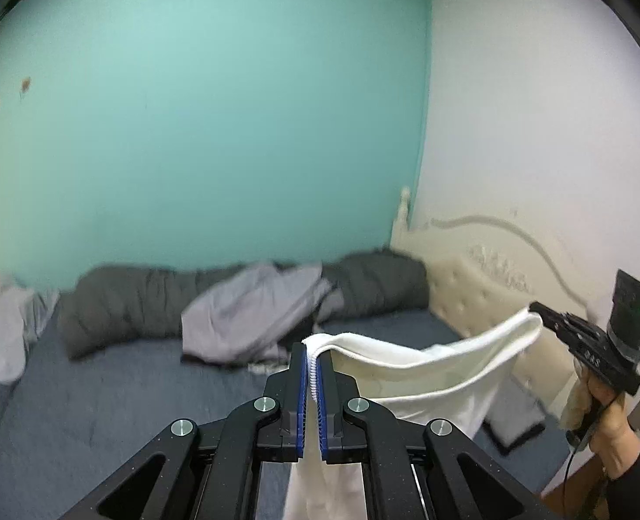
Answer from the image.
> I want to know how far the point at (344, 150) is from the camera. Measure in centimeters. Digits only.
131.5
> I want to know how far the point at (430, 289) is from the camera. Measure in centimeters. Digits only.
134.1
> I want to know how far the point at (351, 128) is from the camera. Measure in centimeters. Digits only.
127.4
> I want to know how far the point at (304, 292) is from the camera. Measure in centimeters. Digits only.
107.7
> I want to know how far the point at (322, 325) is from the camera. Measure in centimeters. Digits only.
115.8
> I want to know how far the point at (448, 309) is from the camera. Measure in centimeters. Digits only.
123.1
